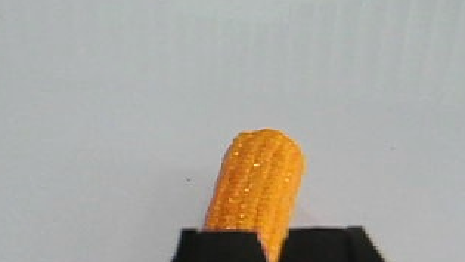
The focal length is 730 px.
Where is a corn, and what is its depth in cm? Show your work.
Location: (256, 181)
Edge pixels: (214, 186), (294, 210)
Apparent size = sqrt((294 - 214)**2 + (210 - 186)**2) = 84 px
True size ~ 4.5 cm
Distance from the camera = focal length * true size / apparent size = 730 * 4.5 / 84 = 39.1 cm
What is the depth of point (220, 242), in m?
0.115
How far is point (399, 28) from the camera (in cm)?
69.4
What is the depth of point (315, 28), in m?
0.681
